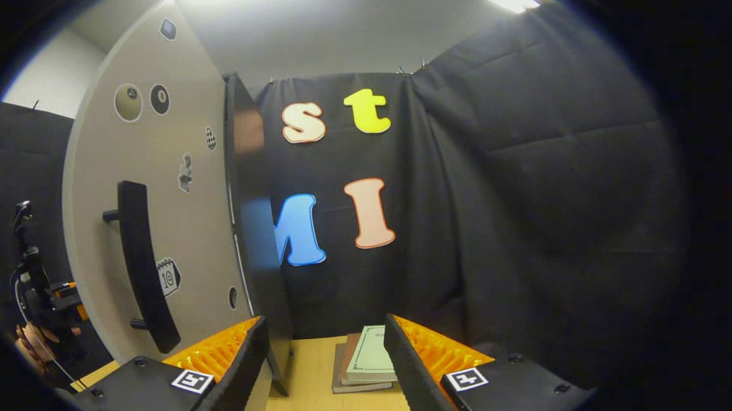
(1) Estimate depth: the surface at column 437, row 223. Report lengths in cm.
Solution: 83 centimetres.
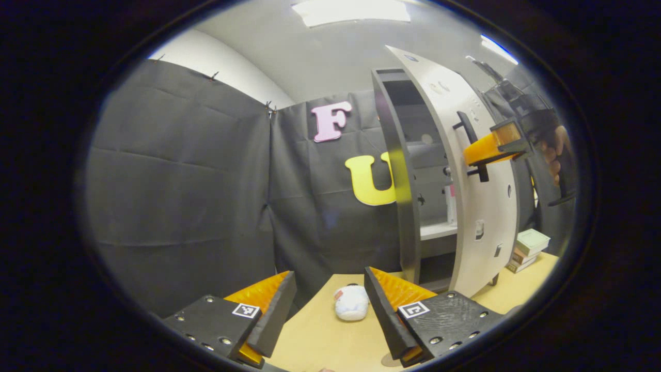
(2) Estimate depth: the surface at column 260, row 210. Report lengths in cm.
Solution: 96 centimetres.
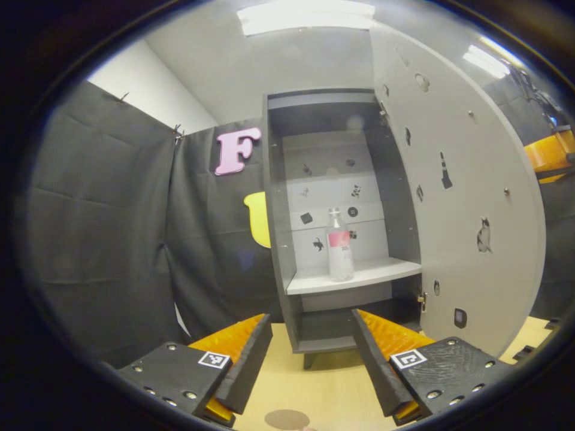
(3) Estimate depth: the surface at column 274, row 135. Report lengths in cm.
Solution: 61 centimetres.
